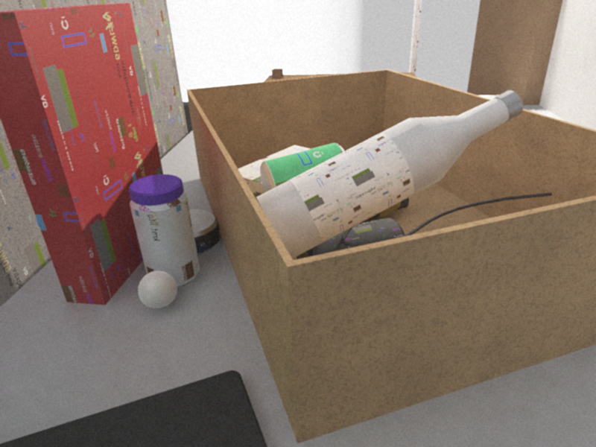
- Where along the depth axis is point column 79, row 167, counting from the camera? Tell me briefly.
- About 45.6 cm.
- How far away does the bottle at column 377, row 173 sit from the point where this was shot? Tell me briefly.
- Roughly 43.7 cm.
- Checking: how far is the ball at column 157, row 289 from my camera right now? Answer in a sentence.
- The ball at column 157, row 289 sits about 48.1 cm away.
